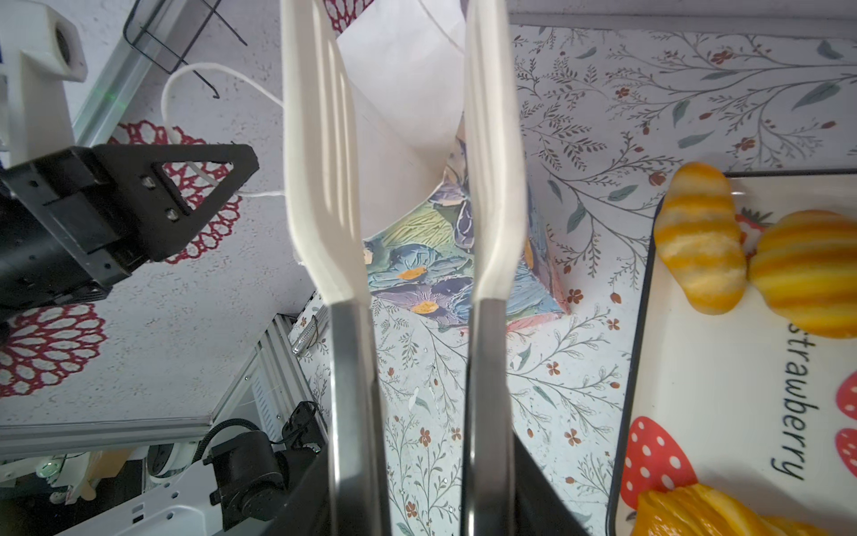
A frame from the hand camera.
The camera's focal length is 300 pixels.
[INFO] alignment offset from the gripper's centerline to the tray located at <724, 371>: 25.7cm right; 10.7cm down
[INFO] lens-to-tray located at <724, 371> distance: 25.5cm
